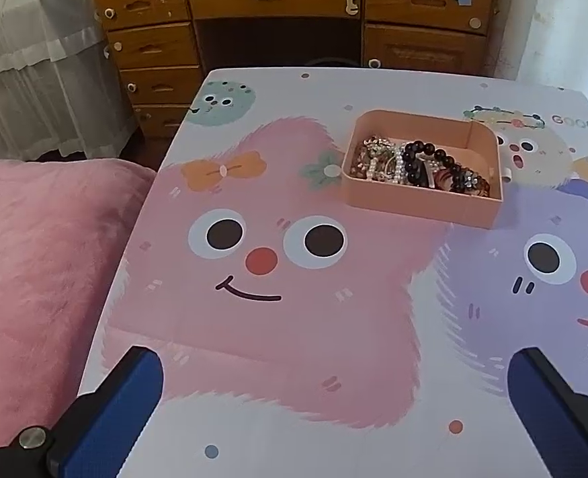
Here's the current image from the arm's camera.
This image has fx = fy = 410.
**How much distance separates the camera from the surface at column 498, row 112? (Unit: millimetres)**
551 mm.

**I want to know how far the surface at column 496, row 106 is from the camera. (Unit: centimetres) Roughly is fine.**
56 cm.

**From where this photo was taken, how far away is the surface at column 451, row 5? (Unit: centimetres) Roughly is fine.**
87 cm.

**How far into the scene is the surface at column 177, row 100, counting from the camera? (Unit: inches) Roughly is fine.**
53 in.

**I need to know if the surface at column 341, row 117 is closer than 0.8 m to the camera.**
Yes.

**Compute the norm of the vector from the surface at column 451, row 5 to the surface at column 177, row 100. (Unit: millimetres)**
936 mm.

